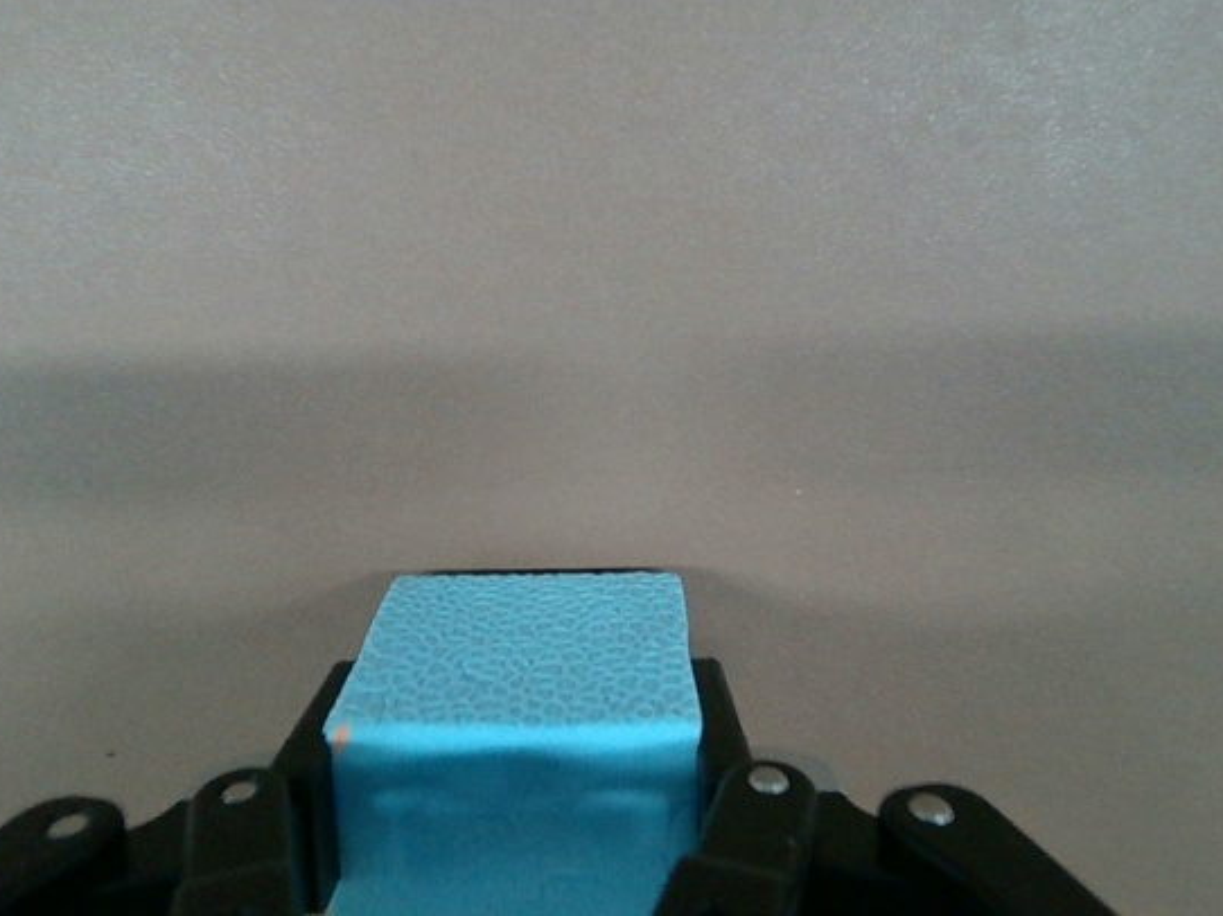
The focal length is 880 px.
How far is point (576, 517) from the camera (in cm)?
18.6
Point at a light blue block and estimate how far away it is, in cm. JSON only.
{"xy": [513, 729], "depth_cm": 12.3}
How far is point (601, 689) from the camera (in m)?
0.133
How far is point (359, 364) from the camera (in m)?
0.182
